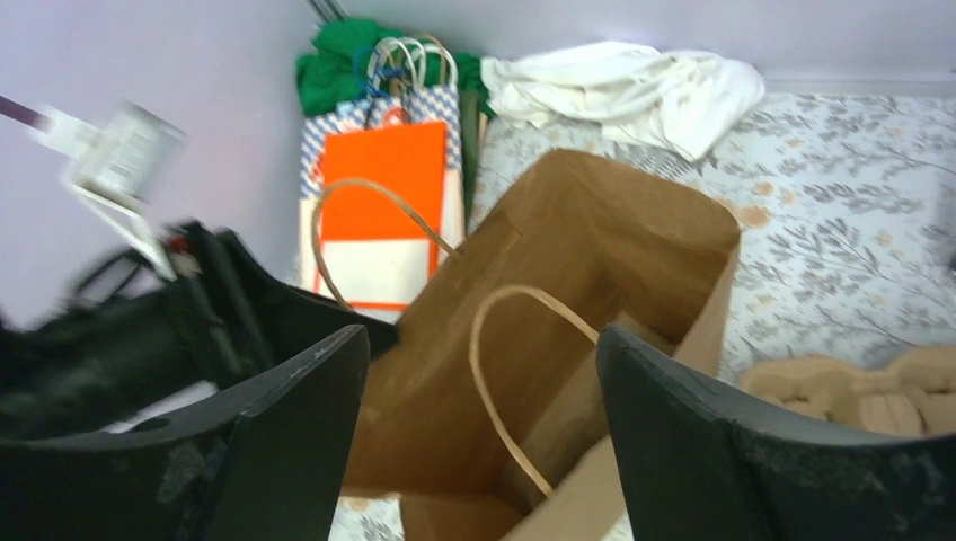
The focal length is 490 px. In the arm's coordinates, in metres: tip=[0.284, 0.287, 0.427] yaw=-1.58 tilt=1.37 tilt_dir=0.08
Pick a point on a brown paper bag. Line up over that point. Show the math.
Brown paper bag: at (599, 233)
Where the gripper would land: (641, 468)
Error right in the image ≈ 0.013 m, after correcting for the viewing angle (in raw pixels, the point is left of the landing spot)
Error up in the image ≈ 0.160 m
Image right, in the arm's axes = (cos(yaw), sin(yaw)) = (cos(-1.58), sin(-1.58)) = (-0.009, -1.000)
Image up, in the arm's axes = (-sin(yaw), cos(yaw)) = (1.000, -0.009)
Move = error right × image right + error up × image up = 0.013 × (-0.009, -1.000) + 0.160 × (1.000, -0.009) = (0.160, -0.014) m
New position = tip + move = (0.284, 0.287) + (0.160, -0.014) = (0.444, 0.273) m
Distance to move = √(0.160² + (-0.014)²) = 0.161 m
Lined up to begin with (within 0.02 m)? 0.161 ≥ 0.02, so no
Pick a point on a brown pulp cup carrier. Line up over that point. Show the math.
Brown pulp cup carrier: at (897, 399)
Where the gripper would land: (641, 468)
Error right in the image ≈ 0.212 m
Error up in the image ≈ 0.037 m
Image right, in the arm's axes = (cos(yaw), sin(yaw)) = (cos(-1.58), sin(-1.58)) = (-0.009, -1.000)
Image up, in the arm's axes = (-sin(yaw), cos(yaw)) = (1.000, -0.009)
Move = error right × image right + error up × image up = 0.212 × (-0.009, -1.000) + 0.037 × (1.000, -0.009) = (0.035, -0.212) m
New position = tip + move = (0.284, 0.287) + (0.035, -0.212) = (0.319, 0.075) m
Distance to move = √(0.035² + (-0.212)²) = 0.215 m
Lined up to begin with (within 0.02 m)? 0.215 ≥ 0.02, so no
